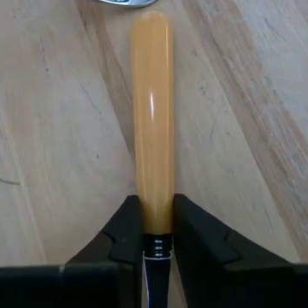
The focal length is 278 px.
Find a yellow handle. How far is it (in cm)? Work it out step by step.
Position in the image: (152, 128)
Edges: (133, 123), (174, 122)
Size in pixels = √((174 − 133)² + (123 − 122)²) = 41 px
Actual size ≈ 1.5 cm
Distance = focal length × actual size / size in pixels = 278 × 1.5 / 41 = 10.2 cm
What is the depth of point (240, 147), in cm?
11.0
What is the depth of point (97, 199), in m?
0.112
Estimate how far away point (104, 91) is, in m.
0.119
